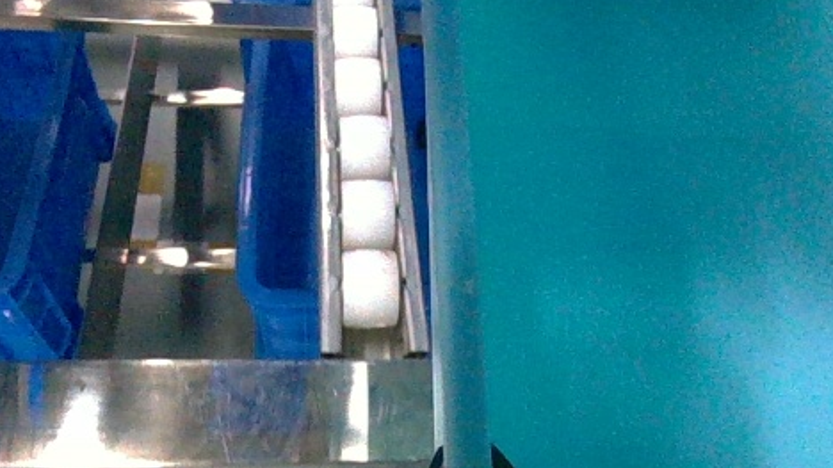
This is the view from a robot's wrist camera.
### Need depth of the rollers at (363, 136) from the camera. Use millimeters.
333 mm

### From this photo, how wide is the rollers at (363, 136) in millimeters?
22 mm

